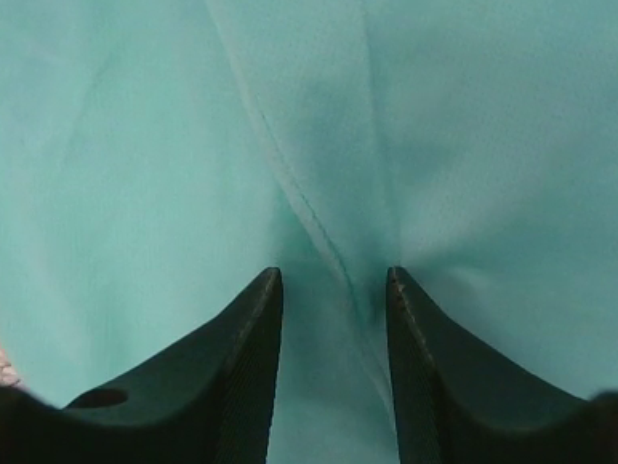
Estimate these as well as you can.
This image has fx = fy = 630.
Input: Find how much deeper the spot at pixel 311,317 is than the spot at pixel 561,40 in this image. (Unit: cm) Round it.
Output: 4 centimetres
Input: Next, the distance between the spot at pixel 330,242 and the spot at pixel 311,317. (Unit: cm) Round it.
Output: 2 centimetres
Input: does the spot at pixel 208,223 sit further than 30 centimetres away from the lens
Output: No
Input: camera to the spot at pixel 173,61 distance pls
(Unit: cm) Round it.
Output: 16 centimetres
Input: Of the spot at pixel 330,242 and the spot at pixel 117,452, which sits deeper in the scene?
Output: The spot at pixel 330,242
